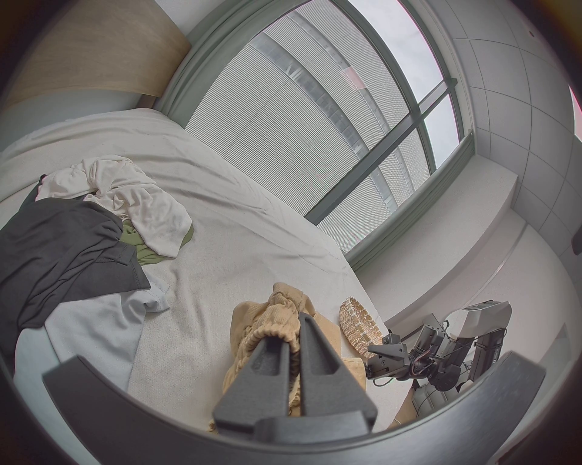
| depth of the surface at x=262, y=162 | 1.15 m |
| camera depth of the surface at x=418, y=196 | 1.48 m |
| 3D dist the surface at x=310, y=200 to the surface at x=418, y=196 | 1.30 m |
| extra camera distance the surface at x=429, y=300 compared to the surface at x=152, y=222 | 1.34 m |
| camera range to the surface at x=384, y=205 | 1.58 m |
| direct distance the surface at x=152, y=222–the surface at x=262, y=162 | 1.04 m |
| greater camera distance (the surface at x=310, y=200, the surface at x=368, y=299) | the surface at x=310, y=200 |
